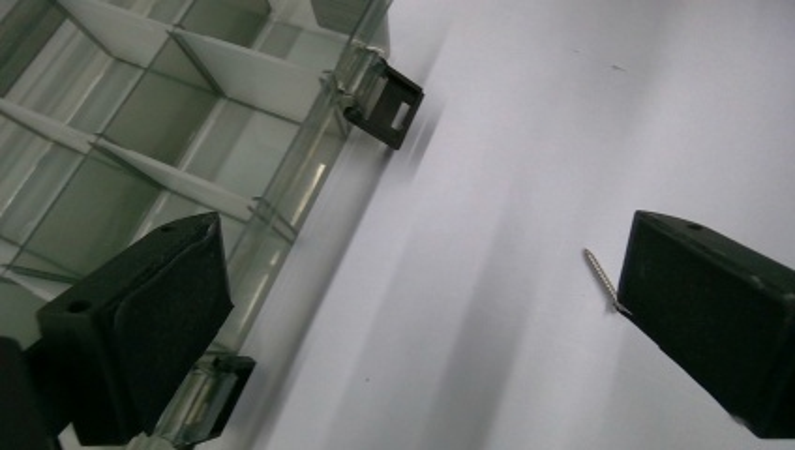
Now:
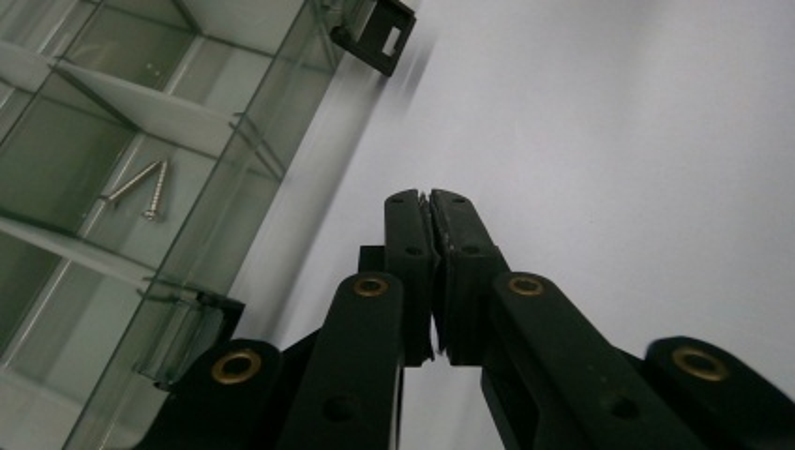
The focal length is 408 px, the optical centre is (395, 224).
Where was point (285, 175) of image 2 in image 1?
[297, 237]
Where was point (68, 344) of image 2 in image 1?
hidden
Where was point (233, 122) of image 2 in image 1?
[252, 206]
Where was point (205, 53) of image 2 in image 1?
[227, 114]
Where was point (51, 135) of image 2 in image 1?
[87, 203]
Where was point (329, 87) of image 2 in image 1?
[341, 151]
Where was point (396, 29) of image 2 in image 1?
[405, 104]
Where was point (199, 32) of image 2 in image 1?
[222, 95]
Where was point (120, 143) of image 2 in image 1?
[147, 200]
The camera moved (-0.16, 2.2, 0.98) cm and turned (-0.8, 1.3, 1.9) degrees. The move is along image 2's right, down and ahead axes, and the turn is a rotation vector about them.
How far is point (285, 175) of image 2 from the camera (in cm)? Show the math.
Same point in image 1: (297, 237)
Lens distortion: small
With the camera's turn undone = (297, 237) rotated by (0.8, -1.3, -1.9) degrees = (288, 235)
Disparity in y = 235 - 175 = 60 px
Pixels from centre = 235 - 224 = 11 px
Depth = (focal length * move down - pixels from centre * move ahead) / disparity = (408 * 2.2 - 11 * 0.98) / 60 = (897.6 - 10.78) / 60 = 886.82 / 60 = 14.8 cm
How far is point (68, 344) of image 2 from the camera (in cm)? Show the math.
Same point in image 1: hidden, so can't triangulate
Depth by eye: about 13.7 cm
